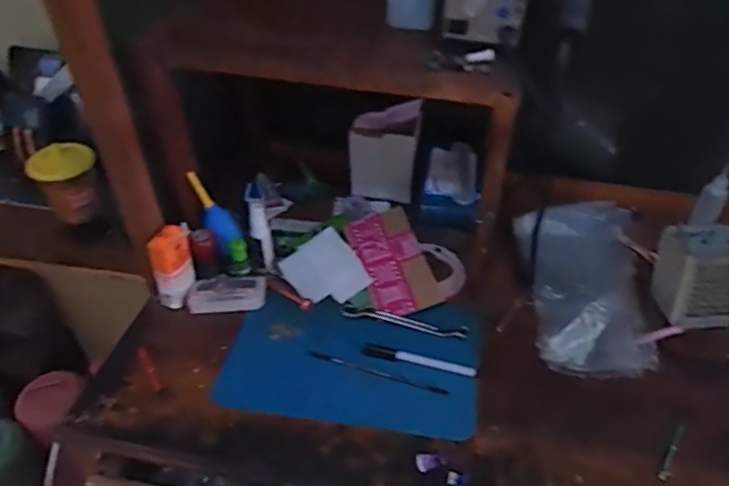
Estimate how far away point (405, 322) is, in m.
0.738
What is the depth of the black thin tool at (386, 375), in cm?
68.6
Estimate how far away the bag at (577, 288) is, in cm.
78.0
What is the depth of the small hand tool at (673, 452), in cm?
62.5
